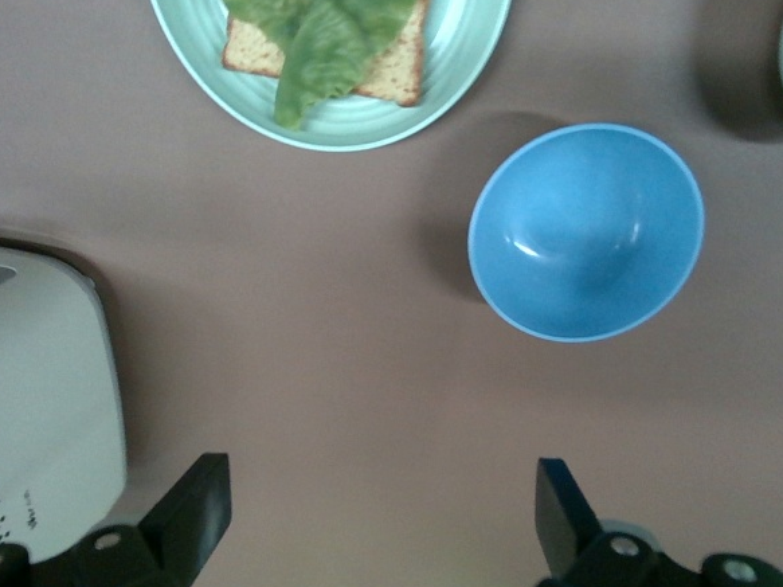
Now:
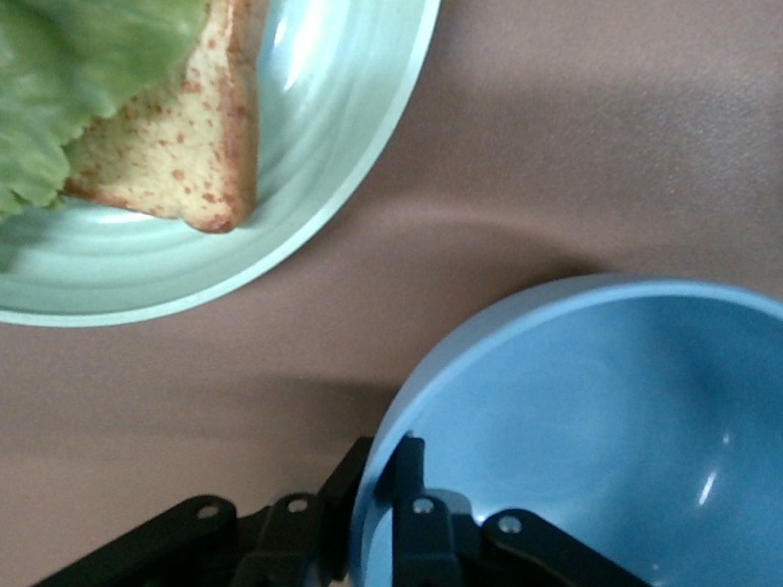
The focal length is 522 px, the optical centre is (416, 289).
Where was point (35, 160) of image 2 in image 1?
[350, 73]
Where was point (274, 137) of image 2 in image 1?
[430, 63]
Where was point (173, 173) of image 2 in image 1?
[392, 80]
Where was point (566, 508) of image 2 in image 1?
[565, 258]
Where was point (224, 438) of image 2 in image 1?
[391, 223]
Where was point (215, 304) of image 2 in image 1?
[392, 149]
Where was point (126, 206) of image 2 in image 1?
[370, 94]
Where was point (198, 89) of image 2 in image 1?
[405, 42]
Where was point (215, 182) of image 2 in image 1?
[410, 83]
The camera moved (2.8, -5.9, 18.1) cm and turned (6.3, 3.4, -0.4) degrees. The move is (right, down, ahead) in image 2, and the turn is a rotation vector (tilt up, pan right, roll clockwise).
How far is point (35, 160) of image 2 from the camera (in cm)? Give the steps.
In image 1: (350, 73)
Lens distortion: small
Corrected for the turn = (350, 73) rotated by (-6.3, -3.4, 0.4) degrees = (323, 135)
Parallax in x = 323 - 35 = 288 px
Pixels from centre = 323 - 416 = -93 px
Depth = (focal length * move right - pixels from centre * move ahead) / parallax = (522 * 2.8 - (-93) * 18.1) / 288 = (1461.6 - (-1683.3)) / 288 = 3144.9 / 288 = 10.9 cm
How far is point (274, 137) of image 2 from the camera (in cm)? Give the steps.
In image 1: (430, 63)
Lens distortion: small
Corrected for the turn = (430, 63) rotated by (-6.3, -3.4, 0.4) degrees = (400, 128)
Parallax in x = 400 - 274 = 126 px
Pixels from centre = 400 - 416 = -16 px
Depth = (focal length * move right - pixels from centre * move ahead) / parallax = (522 * 2.8 - (-16) * 18.1) / 126 = (1461.6 - (-289.6)) / 126 = 1751.2 / 126 = 13.9 cm
